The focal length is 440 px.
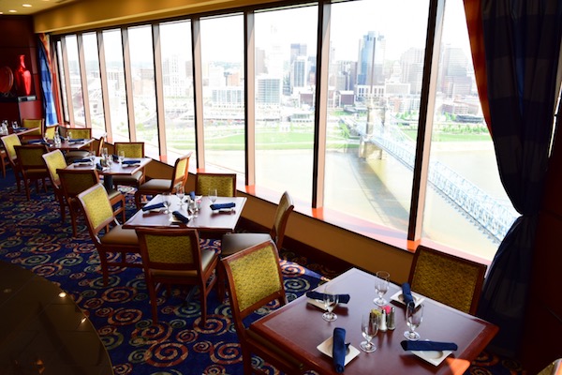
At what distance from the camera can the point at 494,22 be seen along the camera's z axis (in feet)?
10.1

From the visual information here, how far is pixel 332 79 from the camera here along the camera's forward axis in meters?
4.88

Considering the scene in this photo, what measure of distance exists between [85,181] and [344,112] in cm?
328

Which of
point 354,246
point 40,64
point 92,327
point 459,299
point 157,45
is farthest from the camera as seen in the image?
point 40,64

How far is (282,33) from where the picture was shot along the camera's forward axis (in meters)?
5.37

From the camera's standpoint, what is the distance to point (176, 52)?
7.21 metres

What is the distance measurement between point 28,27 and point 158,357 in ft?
35.4

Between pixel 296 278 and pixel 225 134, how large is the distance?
2.86 metres

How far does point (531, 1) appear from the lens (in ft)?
9.56

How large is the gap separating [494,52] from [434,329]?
1.97m

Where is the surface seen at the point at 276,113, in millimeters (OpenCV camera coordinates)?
(-55, -960, 5750)

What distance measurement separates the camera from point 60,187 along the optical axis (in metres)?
6.23

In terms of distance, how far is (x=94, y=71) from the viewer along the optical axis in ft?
32.9

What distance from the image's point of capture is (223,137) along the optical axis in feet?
22.0

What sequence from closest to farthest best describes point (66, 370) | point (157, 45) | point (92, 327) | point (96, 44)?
point (66, 370), point (92, 327), point (157, 45), point (96, 44)

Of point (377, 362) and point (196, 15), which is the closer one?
point (377, 362)

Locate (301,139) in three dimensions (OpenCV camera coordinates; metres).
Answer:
(0.25, -0.60, 5.46)

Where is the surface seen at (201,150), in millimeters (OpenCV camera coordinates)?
(-1272, -595, 7074)

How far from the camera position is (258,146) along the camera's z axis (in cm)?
610

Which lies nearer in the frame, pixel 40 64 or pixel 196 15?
pixel 196 15

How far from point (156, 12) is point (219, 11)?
3.91ft

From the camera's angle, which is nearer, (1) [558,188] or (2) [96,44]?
(1) [558,188]

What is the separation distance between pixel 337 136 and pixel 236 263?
2550 mm
